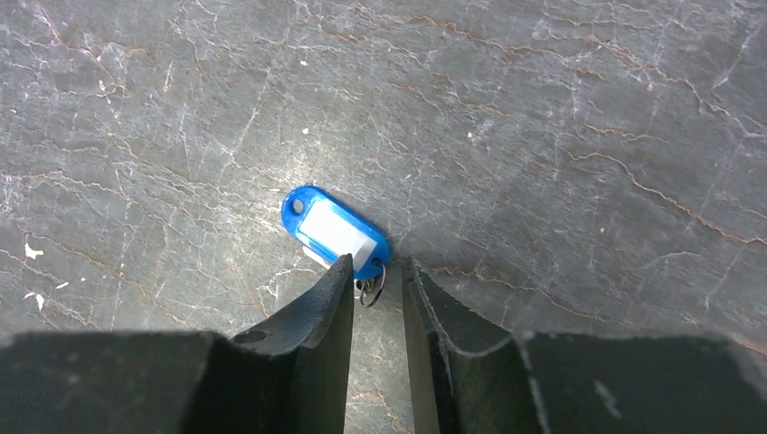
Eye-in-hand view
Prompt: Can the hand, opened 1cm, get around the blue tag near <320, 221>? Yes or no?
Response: No

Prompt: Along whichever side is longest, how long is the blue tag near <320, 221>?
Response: Approx. 4.8cm

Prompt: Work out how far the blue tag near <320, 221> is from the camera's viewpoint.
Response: Approx. 15.5cm

